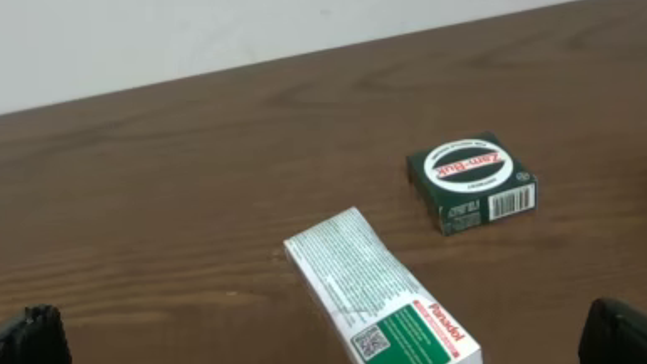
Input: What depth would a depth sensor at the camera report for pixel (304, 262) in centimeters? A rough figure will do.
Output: 31
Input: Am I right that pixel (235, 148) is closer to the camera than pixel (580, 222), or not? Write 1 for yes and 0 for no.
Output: 0
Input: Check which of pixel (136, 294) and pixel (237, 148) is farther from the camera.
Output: pixel (237, 148)
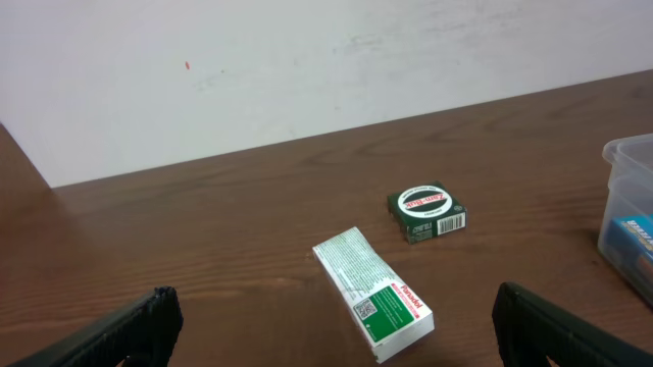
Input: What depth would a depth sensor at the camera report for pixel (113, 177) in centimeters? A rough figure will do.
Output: 64
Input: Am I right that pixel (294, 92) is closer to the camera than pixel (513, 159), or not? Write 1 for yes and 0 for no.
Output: 0
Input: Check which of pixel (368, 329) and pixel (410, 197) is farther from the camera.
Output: pixel (410, 197)
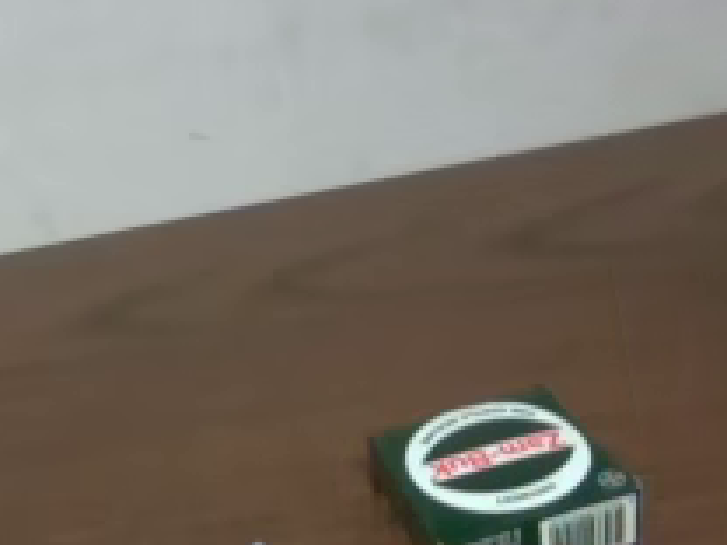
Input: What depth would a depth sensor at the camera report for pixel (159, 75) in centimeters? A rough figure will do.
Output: 58
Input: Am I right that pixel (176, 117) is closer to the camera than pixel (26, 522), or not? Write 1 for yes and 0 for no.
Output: 0
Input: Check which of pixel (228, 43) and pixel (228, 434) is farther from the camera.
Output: pixel (228, 43)
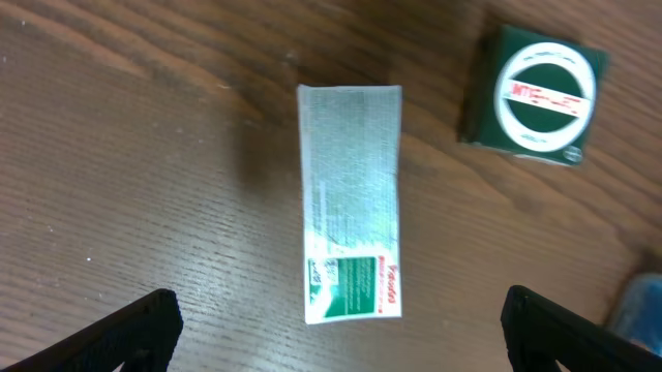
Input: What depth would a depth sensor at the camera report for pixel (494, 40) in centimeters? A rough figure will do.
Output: 18
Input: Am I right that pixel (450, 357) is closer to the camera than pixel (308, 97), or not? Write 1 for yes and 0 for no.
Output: 0
